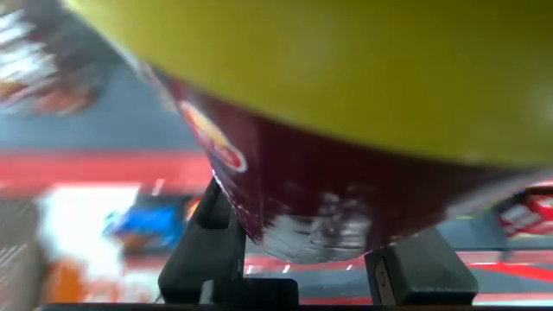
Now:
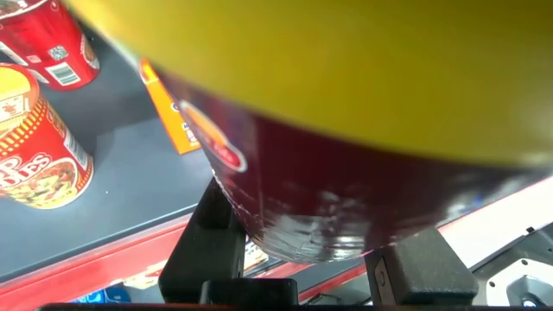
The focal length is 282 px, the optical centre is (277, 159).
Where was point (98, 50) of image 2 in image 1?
out of view
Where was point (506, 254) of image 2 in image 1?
out of view
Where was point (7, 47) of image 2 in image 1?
out of view
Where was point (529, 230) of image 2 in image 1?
out of view
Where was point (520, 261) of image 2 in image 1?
out of view
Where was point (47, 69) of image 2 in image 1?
out of view
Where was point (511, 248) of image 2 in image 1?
out of view
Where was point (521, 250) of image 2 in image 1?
out of view
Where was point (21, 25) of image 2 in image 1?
out of view
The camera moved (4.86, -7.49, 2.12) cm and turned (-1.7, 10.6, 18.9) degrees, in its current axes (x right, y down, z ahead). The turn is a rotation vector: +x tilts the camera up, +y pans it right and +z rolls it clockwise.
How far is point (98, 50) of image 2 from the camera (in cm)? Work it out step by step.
Same point in image 1: out of view, so can't triangulate
Estimated depth ~ 37.9 cm
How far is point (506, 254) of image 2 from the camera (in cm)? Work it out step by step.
Same point in image 1: out of view, so can't triangulate
Estimated depth ~ 36.7 cm
